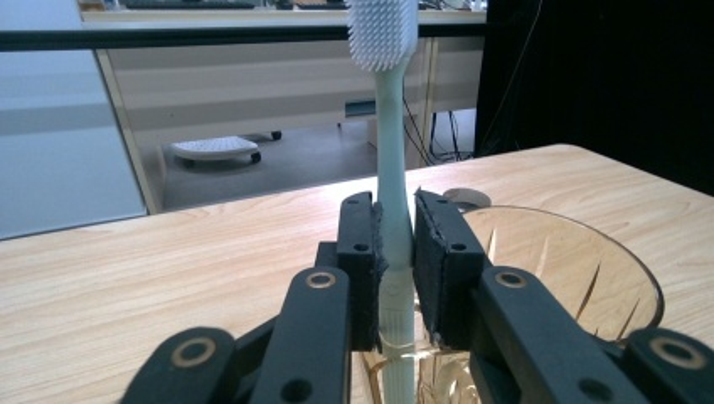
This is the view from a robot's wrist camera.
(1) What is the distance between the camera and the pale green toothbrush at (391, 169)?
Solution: 0.105 metres
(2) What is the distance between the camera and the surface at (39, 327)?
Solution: 0.232 metres
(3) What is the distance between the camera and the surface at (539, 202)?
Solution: 0.382 metres
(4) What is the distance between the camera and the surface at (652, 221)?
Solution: 0.350 metres
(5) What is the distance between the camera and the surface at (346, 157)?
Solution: 2.133 metres
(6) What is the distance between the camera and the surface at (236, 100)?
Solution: 1.382 metres
